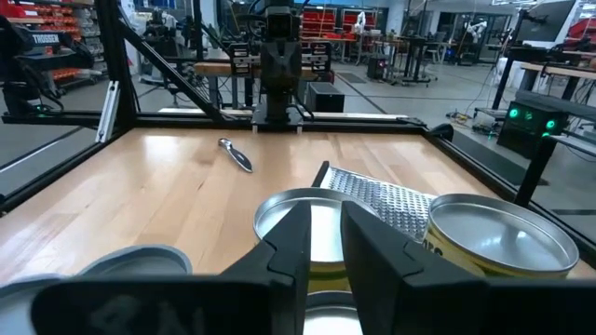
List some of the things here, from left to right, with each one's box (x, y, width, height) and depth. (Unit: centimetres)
black utility knife: [218, 138, 34, 35], 55.1 cm
metal grater: [320, 167, 115, 76], 32.4 cm
yellow metal can: [423, 194, 156, 83], 24.4 cm
black monitor: [517, 1, 58, 41], 263.9 cm

